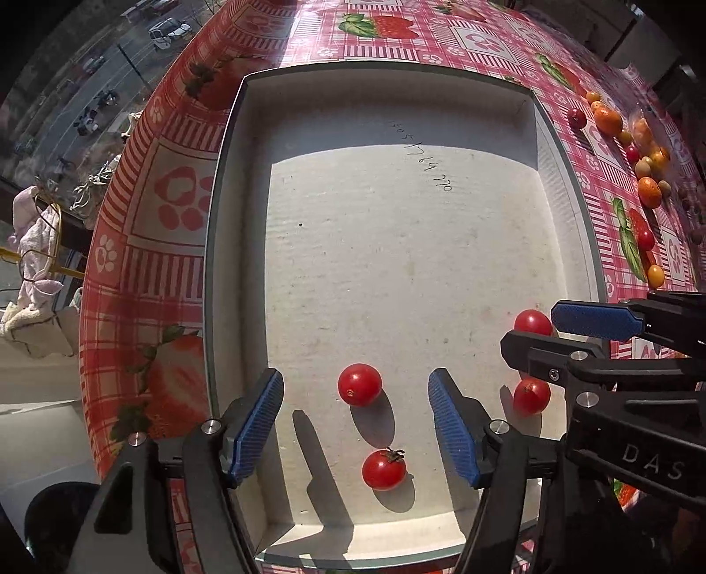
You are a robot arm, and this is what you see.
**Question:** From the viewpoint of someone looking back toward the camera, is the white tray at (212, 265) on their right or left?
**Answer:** right

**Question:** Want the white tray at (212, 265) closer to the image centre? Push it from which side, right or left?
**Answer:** left

